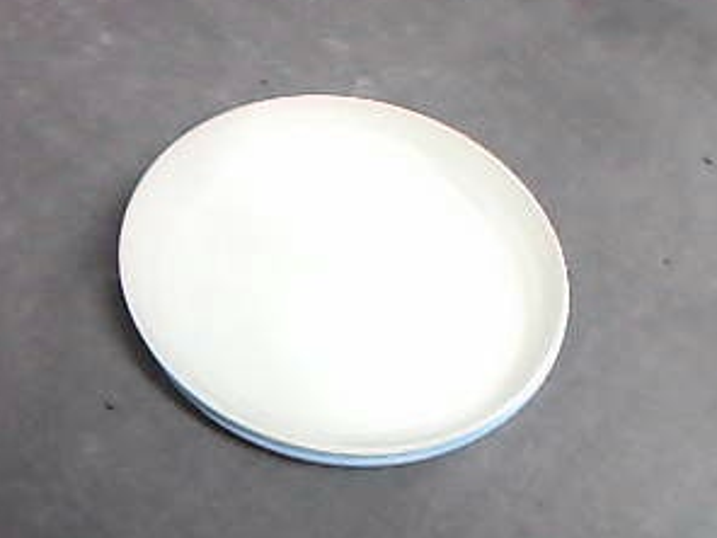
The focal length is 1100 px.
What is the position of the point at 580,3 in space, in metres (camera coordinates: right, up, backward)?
(0.136, 0.163, -0.681)

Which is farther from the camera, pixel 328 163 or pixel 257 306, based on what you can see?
pixel 328 163

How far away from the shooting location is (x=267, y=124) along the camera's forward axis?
56.6 centimetres

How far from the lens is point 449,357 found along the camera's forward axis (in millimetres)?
517

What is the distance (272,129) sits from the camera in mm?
567

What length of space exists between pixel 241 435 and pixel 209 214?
0.371ft

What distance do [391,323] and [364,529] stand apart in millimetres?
102

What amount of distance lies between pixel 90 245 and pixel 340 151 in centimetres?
12.8

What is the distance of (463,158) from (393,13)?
0.433ft

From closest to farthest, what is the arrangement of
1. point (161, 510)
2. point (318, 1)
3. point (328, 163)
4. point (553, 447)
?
point (161, 510), point (553, 447), point (328, 163), point (318, 1)

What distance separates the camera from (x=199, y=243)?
53.6 centimetres

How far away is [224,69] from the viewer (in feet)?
2.048

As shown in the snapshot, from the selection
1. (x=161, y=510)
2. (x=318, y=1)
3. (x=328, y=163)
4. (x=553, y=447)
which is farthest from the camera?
(x=318, y=1)

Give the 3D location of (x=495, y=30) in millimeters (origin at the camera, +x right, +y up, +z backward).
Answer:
(81, 141, -661)

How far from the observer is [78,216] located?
560mm

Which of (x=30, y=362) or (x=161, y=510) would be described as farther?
(x=30, y=362)

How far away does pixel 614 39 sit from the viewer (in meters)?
0.665

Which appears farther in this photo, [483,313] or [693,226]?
[693,226]

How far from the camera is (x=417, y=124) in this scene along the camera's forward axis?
0.578 m

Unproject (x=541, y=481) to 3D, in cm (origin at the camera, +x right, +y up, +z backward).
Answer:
(8.3, -9.7, -49.4)

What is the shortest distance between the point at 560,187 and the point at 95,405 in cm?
26.4

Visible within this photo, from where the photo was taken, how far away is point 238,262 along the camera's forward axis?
537 mm

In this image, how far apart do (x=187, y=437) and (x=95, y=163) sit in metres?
0.160
